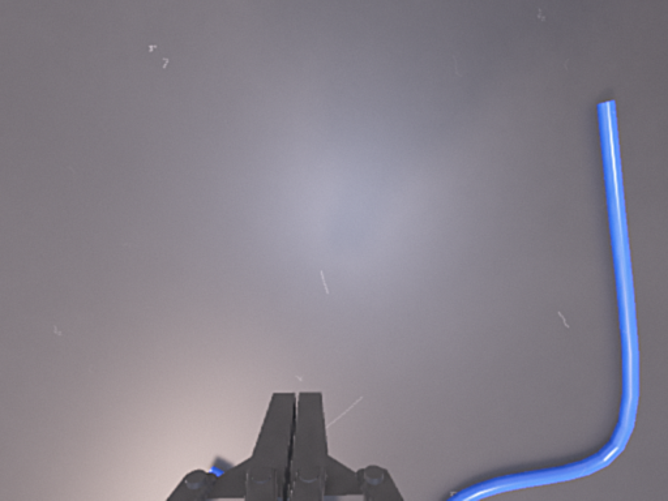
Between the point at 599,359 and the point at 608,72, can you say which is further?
the point at 599,359

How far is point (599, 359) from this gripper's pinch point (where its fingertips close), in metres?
0.148

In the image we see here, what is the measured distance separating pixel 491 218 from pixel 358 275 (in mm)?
63

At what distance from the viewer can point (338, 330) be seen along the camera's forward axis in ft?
0.616

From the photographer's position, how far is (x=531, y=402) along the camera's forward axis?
199mm

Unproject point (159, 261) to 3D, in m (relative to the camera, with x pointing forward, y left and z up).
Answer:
(0.178, 0.074, -0.005)

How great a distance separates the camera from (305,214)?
0.582 ft

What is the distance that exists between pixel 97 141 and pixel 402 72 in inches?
4.94

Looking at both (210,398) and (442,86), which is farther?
(210,398)

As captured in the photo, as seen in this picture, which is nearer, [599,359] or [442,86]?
[442,86]

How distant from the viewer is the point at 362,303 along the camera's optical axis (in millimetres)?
186

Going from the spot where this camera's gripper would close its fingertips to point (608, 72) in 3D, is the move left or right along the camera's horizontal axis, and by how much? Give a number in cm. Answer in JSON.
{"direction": "right", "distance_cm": 12.5}

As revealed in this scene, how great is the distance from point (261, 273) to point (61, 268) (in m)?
0.083

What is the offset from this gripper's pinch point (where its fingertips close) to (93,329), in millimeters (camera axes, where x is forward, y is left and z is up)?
(43, 92, 18)

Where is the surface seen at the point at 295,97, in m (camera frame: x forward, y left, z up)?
(0.168, 0.015, 0.061)

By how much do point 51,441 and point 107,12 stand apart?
185 mm

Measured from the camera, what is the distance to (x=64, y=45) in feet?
0.529

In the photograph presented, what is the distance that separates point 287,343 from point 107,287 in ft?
0.264

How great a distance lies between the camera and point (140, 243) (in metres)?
0.176

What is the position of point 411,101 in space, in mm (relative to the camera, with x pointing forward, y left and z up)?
(171, -32, 61)

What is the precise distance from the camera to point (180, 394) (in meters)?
0.190

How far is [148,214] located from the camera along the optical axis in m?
0.174

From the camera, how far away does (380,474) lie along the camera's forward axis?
97 millimetres

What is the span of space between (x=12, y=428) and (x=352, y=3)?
234 millimetres
